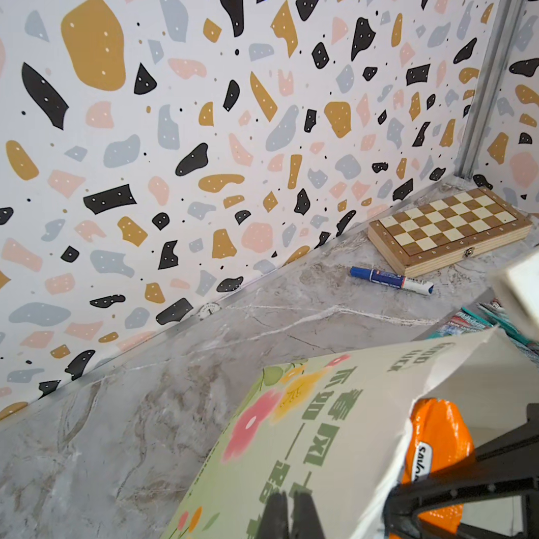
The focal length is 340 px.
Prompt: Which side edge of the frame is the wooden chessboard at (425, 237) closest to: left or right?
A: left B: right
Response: B: right

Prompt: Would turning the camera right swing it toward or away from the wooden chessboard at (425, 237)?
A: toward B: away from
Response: A: toward

